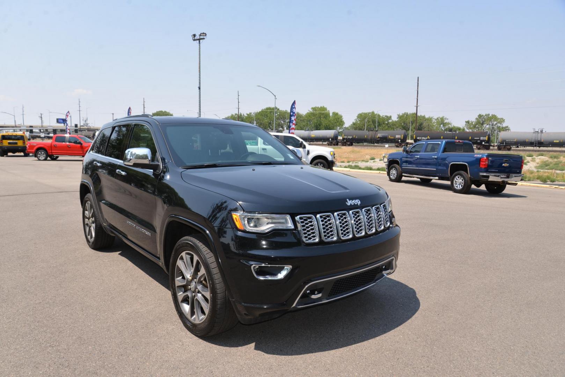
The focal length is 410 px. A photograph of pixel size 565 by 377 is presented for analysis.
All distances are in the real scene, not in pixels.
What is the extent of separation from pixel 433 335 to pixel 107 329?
274cm

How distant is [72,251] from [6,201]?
5782 millimetres

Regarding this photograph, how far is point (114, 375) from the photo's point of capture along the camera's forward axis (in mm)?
2760

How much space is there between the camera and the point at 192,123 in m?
4.46

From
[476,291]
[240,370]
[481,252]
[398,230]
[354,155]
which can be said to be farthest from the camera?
[354,155]

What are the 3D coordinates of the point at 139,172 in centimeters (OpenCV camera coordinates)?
(-147, -16, 417)

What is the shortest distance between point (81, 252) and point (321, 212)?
414cm

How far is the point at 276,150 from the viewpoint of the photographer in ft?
15.6

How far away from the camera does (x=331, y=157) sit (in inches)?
744

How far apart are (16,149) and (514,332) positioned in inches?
1526

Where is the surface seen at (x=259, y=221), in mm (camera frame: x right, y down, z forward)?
(-164, 237, 2906)

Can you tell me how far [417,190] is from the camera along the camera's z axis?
47.6ft

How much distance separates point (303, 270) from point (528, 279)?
11.4ft

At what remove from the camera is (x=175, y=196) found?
349cm

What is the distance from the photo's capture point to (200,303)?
3.27 m

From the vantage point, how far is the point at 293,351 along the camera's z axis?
10.2 feet

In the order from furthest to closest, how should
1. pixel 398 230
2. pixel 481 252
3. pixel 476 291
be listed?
pixel 481 252 → pixel 476 291 → pixel 398 230

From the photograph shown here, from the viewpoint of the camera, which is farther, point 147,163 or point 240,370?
point 147,163

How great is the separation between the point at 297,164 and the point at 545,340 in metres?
2.74

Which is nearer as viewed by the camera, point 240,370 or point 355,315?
point 240,370

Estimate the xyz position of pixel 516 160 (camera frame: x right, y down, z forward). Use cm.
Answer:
(779, -95, 1349)

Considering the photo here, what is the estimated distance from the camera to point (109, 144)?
5324 millimetres

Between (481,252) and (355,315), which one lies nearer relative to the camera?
(355,315)
